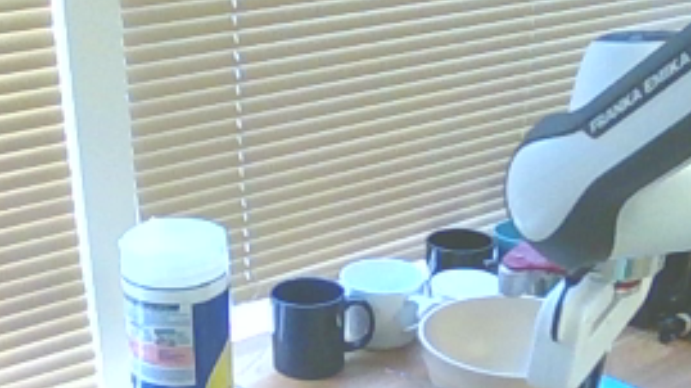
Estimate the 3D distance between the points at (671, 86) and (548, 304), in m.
0.240
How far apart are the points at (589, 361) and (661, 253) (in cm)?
14.3
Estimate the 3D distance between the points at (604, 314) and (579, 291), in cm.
5.5
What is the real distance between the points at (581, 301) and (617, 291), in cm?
5.8
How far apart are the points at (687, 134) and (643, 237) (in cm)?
11.6
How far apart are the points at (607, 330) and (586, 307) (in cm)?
7.9
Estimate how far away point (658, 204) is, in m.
0.629
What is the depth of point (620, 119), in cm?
57.7
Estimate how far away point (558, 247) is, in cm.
64.3
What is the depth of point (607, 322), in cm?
79.8
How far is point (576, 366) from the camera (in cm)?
75.2
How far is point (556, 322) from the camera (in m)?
0.735
